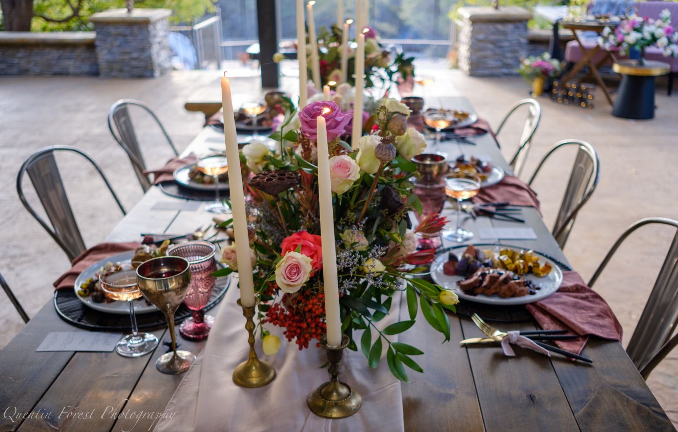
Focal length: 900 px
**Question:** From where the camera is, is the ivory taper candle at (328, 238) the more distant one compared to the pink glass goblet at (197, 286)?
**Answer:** nope

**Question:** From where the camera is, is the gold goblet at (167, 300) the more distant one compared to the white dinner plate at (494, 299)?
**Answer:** nope

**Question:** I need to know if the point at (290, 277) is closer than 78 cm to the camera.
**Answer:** nope

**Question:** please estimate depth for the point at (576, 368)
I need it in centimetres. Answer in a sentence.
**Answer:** From the lens, the point at (576, 368) is about 157.8 cm away.

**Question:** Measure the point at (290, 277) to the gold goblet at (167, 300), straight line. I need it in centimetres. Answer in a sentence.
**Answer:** The gold goblet at (167, 300) lies at a distance from the point at (290, 277) of about 26.2 cm.

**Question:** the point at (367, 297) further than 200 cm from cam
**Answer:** nope

